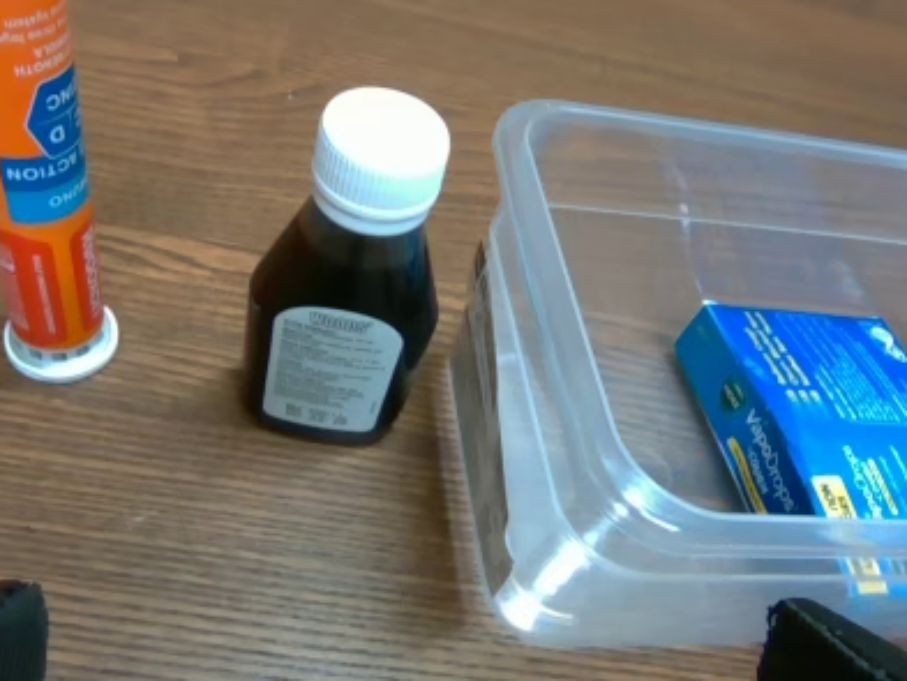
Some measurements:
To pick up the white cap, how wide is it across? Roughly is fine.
About 3 cm.
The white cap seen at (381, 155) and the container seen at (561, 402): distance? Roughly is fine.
About 6 cm.
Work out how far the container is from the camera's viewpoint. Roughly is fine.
About 15 cm.
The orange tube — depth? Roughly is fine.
About 17 cm.
